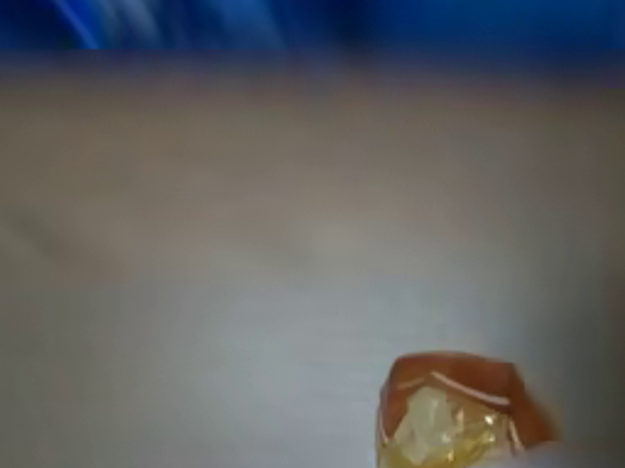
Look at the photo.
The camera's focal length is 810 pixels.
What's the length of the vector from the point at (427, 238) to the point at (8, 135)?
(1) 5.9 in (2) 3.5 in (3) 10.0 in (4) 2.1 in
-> (1)
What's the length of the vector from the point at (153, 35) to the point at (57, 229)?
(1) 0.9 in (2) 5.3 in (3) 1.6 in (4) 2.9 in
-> (4)
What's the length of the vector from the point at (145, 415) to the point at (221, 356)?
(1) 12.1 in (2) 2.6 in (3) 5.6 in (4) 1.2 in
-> (4)
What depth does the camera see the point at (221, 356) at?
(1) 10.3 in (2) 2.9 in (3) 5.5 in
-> (1)
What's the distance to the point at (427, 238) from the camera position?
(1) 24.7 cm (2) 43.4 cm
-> (1)
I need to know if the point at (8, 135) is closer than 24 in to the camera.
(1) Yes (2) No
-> (1)
